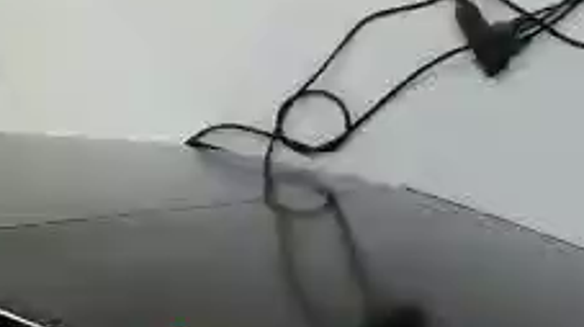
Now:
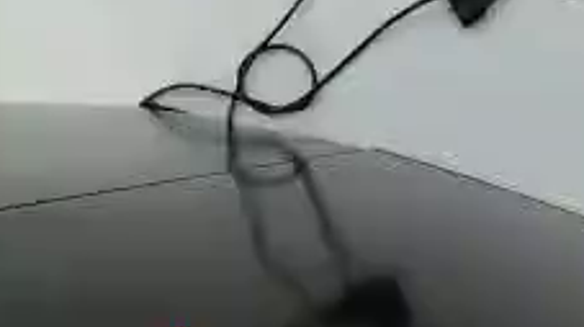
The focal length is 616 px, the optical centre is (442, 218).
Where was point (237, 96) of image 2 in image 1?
[276, 136]
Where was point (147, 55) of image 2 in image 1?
[190, 96]
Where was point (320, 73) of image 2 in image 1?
[353, 116]
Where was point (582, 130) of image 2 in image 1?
out of view
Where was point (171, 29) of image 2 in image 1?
[217, 75]
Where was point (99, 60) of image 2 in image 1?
[149, 101]
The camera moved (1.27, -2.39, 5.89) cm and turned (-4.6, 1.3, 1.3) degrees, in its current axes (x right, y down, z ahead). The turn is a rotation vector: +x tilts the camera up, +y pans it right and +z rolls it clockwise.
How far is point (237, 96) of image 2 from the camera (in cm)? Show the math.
Match in image 1: (276, 136)
Lens distortion: small
With the camera's turn undone = (276, 136) rotated by (4.6, -1.3, -1.3) degrees = (256, 88)
Parallax in x = 256 - 237 = 19 px
Pixels from centre = 256 - 442 = -186 px
Depth = (focal length * move right - pixels from centre * move ahead) / parallax = (616 * 1.27 - (-186) * 5.89) / 19 = (782.32 - (-1095.54)) / 19 = 1877.86 / 19 = 98.8 cm
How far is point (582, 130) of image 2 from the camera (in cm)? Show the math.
Match in image 1: out of view, so can't triangulate
Depth ≈ 89.3 cm
